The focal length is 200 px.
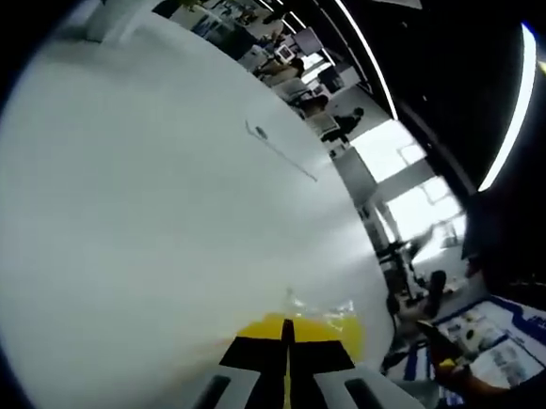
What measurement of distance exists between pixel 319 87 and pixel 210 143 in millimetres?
3654

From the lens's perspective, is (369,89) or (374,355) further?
(369,89)

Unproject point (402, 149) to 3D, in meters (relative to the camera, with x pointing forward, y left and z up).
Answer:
(4.402, -3.412, 1.593)

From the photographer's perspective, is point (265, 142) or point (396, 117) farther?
point (396, 117)

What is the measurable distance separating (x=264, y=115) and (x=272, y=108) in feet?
0.481

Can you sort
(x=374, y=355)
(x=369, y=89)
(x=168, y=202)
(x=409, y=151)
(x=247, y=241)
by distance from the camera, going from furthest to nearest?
1. (x=369, y=89)
2. (x=409, y=151)
3. (x=374, y=355)
4. (x=247, y=241)
5. (x=168, y=202)

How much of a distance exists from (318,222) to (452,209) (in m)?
5.079

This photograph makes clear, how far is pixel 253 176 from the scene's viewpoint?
0.330 meters

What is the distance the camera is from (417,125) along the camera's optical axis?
366.6cm

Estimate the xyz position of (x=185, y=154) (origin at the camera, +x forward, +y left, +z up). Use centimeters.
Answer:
(23.0, 11.0, 6.4)

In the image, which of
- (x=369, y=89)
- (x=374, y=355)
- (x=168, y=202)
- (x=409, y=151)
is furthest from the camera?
(x=369, y=89)

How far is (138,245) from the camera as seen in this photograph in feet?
0.436

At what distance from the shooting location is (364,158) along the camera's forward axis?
4988mm

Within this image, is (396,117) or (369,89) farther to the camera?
(369,89)

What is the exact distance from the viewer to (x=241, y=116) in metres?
0.427

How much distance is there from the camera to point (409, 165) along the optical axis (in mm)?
4240

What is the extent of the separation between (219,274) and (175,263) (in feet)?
0.156

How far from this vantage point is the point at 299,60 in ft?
7.522

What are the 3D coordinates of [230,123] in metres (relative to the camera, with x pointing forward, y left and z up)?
(0.364, 0.085, 0.160)

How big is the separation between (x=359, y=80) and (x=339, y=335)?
694.3 centimetres

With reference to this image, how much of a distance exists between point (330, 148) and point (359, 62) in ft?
9.918

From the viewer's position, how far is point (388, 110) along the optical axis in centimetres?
470.9

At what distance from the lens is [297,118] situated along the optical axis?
38.22 inches
